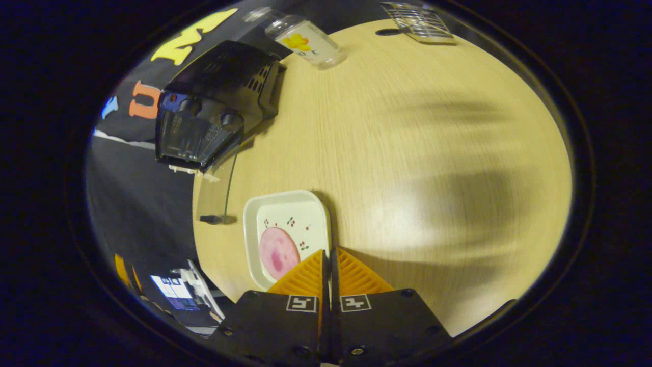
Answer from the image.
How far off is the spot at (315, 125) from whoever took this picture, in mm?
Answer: Around 188 mm
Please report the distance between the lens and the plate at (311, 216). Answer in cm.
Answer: Around 16.4 cm
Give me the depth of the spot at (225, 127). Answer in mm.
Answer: Around 200 mm
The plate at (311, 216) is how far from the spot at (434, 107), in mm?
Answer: Around 173 mm
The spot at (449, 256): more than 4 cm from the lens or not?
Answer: Yes
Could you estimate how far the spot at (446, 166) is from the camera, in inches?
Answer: Around 4.0 in
